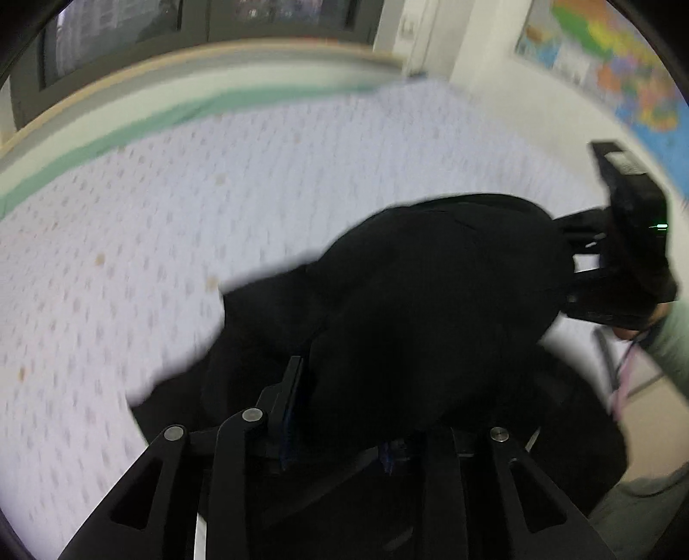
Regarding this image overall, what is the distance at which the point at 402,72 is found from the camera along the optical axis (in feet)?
2.368

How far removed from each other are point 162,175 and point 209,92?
12.98 inches

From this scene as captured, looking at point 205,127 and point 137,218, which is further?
point 205,127

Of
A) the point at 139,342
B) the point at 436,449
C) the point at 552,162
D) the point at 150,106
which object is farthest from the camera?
the point at 552,162

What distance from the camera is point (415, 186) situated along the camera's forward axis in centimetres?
48.0

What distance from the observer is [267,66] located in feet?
1.700

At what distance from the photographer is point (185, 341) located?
0.250 meters

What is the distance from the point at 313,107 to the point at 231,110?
201mm

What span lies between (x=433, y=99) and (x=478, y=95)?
302 millimetres

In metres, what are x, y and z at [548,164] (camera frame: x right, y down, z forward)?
(0.647, -0.392, 0.568)

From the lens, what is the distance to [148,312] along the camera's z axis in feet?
0.842

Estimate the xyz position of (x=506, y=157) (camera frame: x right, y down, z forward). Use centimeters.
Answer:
(45.1, -36.1, 55.5)

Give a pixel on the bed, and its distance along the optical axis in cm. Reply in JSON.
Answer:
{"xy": [129, 259], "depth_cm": 28.0}

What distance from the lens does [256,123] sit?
47.5cm

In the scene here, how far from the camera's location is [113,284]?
25.6 centimetres

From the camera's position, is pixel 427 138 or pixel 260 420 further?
pixel 427 138

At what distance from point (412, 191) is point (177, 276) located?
42.2 centimetres

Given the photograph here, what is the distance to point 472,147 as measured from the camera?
56.2 cm
